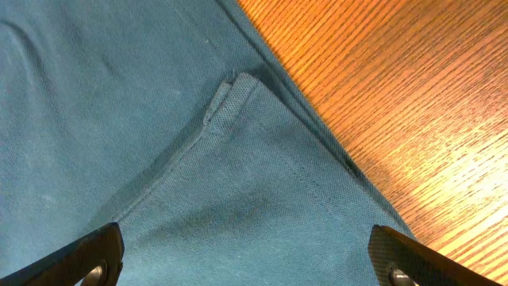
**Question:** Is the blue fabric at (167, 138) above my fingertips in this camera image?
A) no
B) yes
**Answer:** B)

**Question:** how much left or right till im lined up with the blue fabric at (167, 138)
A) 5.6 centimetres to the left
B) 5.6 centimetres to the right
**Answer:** A)

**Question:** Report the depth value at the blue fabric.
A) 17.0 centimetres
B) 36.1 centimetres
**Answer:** A)

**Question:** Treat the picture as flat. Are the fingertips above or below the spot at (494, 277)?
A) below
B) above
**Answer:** B)

